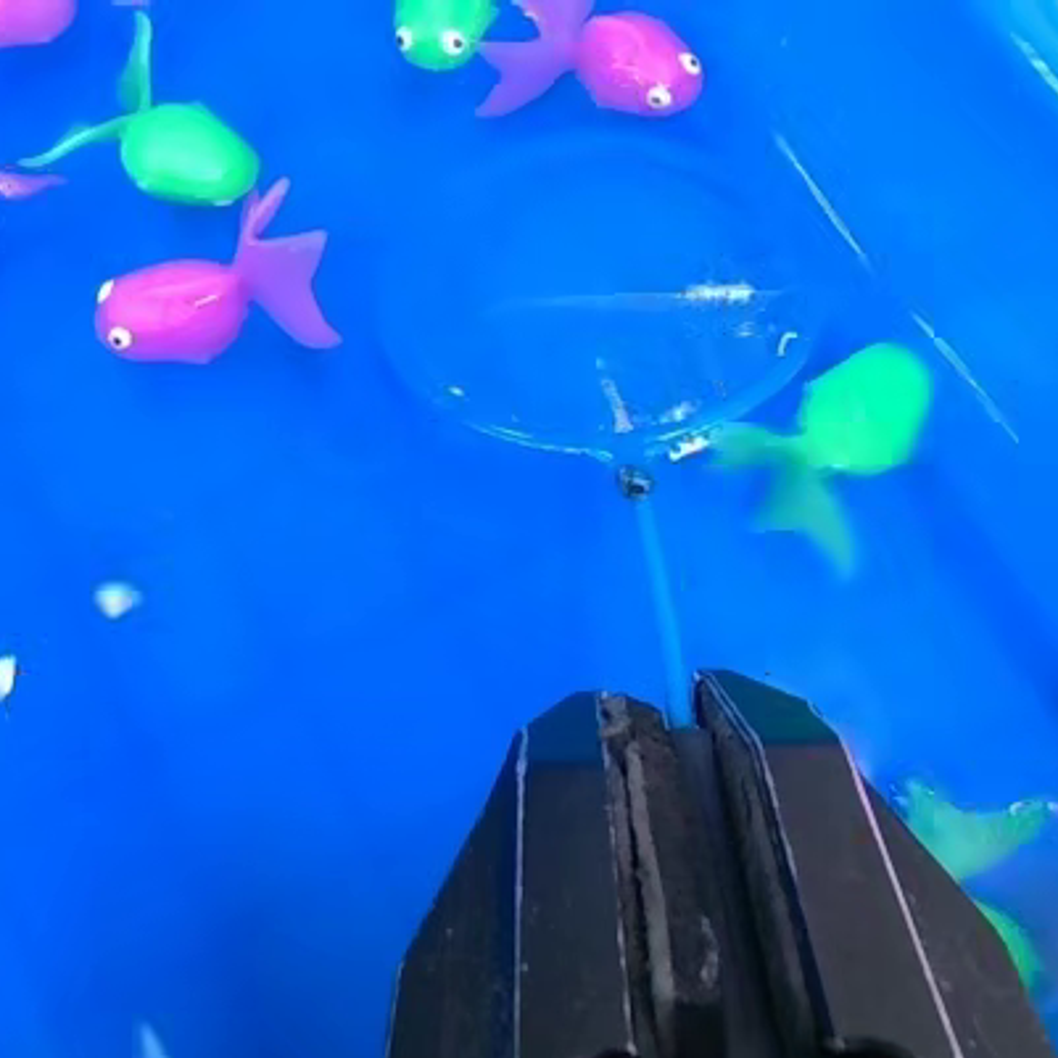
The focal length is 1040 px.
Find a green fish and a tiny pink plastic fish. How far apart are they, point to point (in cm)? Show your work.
Green fish: pixel (864, 410), depth ~ 16.6 cm
Tiny pink plastic fish: pixel (178, 310), depth ~ 17.1 cm
Gap across the image ~ 11.4 cm
Depth gap = 17.1 - 16.6 = 0.5 cm
Distance = sqrt(gap across the image**2 + depth gap**2) = sqrt(11.4**2 + 0.5**2) = 11.4 cm
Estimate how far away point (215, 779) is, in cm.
15.2
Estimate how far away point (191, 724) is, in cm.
15.5
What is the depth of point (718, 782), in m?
0.078
